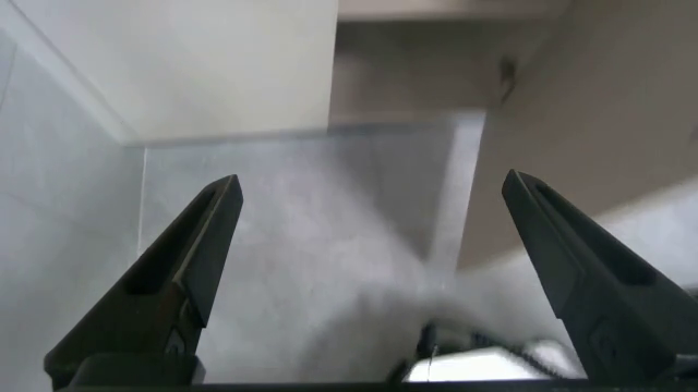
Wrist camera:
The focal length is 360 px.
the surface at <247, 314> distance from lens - 73.7 centimeters
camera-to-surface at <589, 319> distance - 8.7 centimeters
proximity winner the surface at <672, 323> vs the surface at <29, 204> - the surface at <672, 323>
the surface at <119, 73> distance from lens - 52.1 centimeters
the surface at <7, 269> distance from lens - 43.6 centimeters
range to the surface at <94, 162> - 61.6 centimeters
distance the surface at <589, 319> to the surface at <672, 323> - 1.7 centimeters
